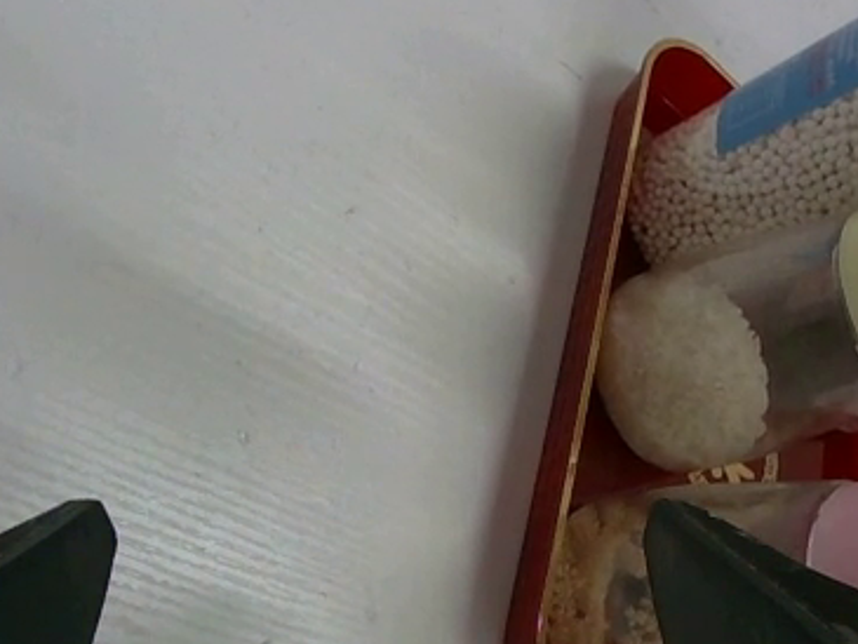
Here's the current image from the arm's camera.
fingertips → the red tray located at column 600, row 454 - 130 mm
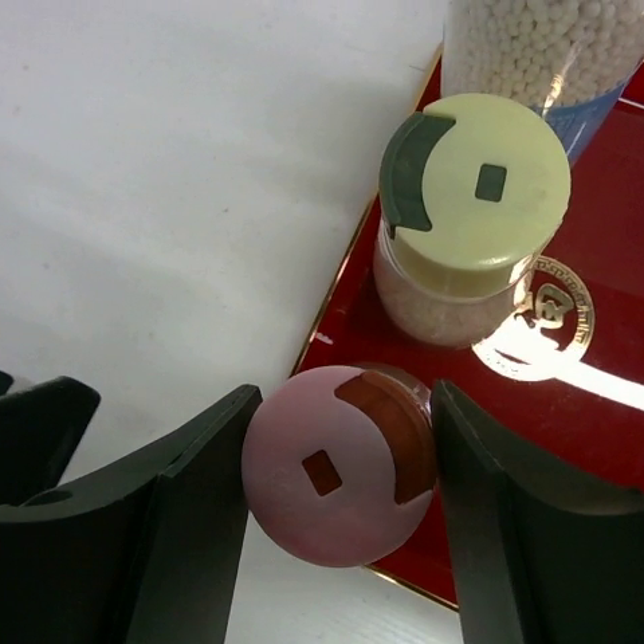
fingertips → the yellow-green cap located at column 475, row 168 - 70 mm
